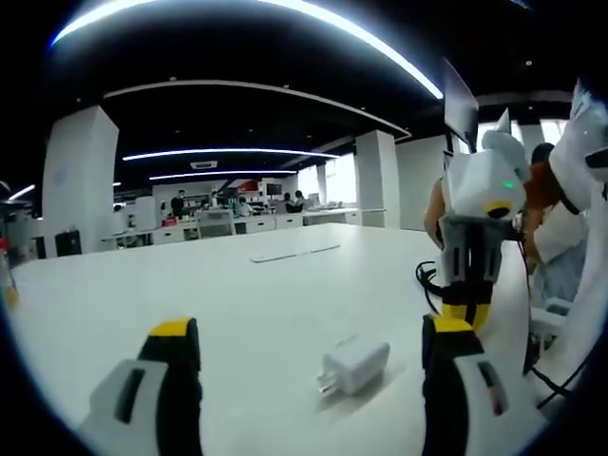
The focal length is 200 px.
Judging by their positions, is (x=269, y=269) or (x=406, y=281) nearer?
(x=406, y=281)

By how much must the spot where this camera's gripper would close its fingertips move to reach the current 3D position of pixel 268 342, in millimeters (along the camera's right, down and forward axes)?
(-43, 81, 75)

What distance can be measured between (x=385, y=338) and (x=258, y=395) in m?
0.146

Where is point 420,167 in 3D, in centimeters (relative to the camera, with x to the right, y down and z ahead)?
(301.2, -160.2, 459.5)

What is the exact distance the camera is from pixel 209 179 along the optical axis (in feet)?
19.363

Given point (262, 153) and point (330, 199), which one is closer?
point (262, 153)

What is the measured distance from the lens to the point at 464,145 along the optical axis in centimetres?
337.2

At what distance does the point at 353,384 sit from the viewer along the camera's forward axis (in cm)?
11.0

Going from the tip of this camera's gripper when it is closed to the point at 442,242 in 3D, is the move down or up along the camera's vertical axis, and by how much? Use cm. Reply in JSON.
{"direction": "up", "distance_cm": 3.4}

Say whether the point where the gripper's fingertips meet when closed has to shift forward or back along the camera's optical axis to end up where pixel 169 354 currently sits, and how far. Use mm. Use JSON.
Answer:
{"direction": "back", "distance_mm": 67}

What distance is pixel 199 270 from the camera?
1.508 feet

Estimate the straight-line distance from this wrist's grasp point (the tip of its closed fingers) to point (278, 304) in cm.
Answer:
18.9

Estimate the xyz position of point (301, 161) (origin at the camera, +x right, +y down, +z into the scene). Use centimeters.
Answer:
(-20.1, -204.8, 604.8)

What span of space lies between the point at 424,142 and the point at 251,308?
5.757 meters

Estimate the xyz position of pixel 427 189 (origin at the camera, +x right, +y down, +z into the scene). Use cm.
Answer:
(310.5, -98.9, 450.2)

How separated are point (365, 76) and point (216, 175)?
529.8 centimetres

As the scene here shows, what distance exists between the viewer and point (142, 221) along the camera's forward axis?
179.7 cm

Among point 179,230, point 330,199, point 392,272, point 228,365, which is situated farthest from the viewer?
point 330,199

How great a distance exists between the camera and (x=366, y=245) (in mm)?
660

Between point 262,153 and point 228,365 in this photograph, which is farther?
point 262,153

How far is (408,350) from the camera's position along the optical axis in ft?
0.524

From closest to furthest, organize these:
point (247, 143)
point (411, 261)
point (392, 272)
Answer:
point (392, 272) → point (411, 261) → point (247, 143)

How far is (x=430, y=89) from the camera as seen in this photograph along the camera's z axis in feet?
6.648

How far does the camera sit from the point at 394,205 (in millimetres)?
4546

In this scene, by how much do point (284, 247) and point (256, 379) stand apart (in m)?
0.569

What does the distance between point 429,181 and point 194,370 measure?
18.199ft

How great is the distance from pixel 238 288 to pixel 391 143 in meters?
5.229
